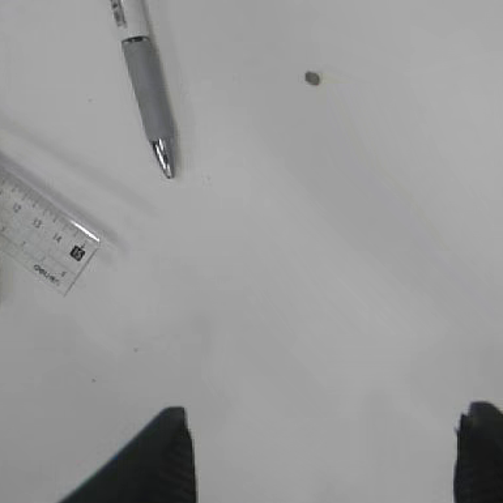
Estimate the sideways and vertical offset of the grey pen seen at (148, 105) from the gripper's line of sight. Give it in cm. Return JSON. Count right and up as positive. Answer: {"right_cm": -6.7, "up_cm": 3.3}
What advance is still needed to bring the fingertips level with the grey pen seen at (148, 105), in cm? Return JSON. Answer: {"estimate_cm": 17.0}
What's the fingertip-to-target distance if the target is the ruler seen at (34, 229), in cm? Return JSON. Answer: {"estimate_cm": 18.9}
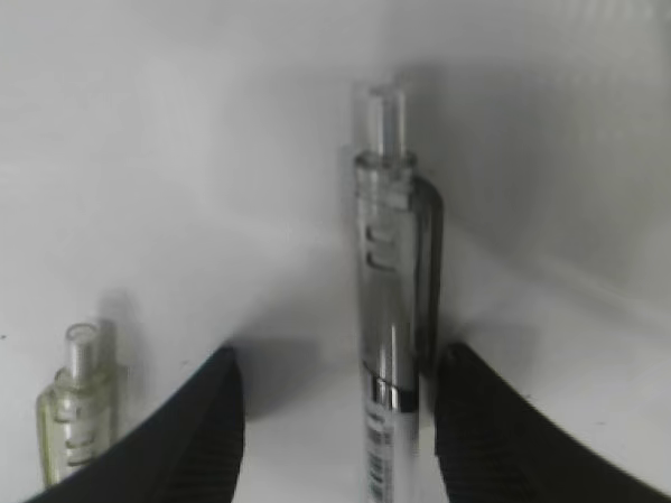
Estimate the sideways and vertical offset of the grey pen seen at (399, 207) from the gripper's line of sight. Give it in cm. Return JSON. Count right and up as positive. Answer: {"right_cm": 1.0, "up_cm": 4.1}
